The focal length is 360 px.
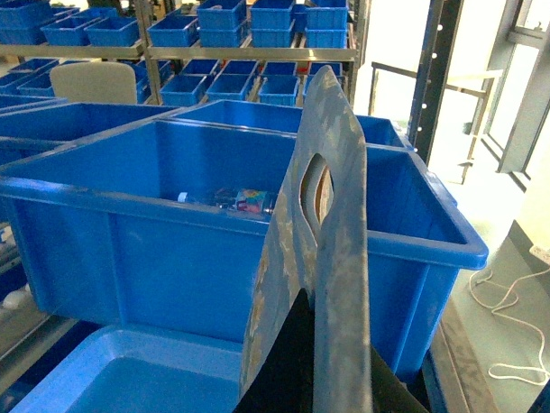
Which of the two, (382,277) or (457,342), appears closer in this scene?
(382,277)

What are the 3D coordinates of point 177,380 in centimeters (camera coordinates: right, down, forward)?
(-9.7, 17.4, 35.6)

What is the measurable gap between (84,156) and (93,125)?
1.956 ft

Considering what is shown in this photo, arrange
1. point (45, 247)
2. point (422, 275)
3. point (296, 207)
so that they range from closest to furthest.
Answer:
1. point (296, 207)
2. point (422, 275)
3. point (45, 247)

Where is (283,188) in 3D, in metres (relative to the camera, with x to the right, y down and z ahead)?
(0.003, -0.007, 0.148)

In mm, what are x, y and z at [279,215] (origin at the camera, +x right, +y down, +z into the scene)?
(2, 4, 142)

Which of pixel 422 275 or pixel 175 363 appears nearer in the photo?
pixel 422 275

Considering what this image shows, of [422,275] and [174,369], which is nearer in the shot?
[422,275]

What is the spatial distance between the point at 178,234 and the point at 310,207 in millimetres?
230

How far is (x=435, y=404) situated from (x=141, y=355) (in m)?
0.296

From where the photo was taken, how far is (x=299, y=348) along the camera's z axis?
2.79 inches

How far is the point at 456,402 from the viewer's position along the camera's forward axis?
320mm

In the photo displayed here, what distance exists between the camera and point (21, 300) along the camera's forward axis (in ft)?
1.554

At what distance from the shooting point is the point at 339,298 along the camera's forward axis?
7.0 centimetres

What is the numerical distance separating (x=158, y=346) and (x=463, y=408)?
299mm

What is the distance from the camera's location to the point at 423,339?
32.7 centimetres

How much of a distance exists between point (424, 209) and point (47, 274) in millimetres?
429

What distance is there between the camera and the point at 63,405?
325mm

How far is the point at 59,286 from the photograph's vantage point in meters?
0.389

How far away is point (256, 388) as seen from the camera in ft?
0.206

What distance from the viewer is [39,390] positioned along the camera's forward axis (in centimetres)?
31.8

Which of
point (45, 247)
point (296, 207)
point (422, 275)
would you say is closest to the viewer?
point (296, 207)

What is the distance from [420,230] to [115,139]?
1.469 feet
